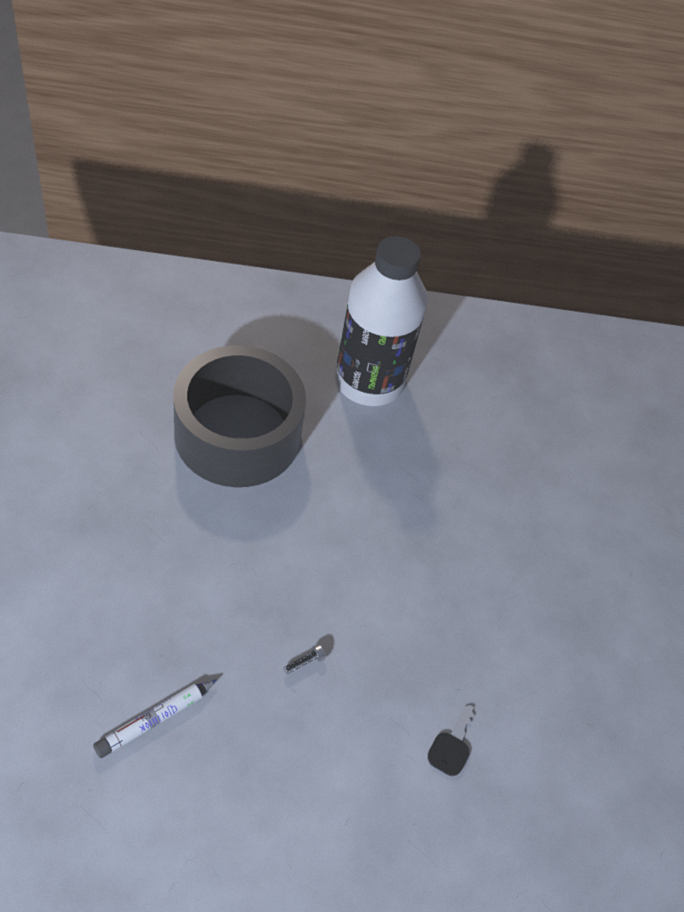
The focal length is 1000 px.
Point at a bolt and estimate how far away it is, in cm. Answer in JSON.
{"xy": [306, 659], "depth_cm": 65.3}
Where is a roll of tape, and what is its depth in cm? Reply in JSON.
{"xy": [238, 380], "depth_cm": 76.4}
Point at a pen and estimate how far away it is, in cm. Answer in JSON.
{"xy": [150, 719], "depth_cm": 61.6}
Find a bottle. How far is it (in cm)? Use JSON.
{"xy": [382, 325], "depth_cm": 71.2}
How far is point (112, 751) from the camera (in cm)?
60.8
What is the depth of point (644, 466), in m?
0.789
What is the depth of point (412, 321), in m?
0.716
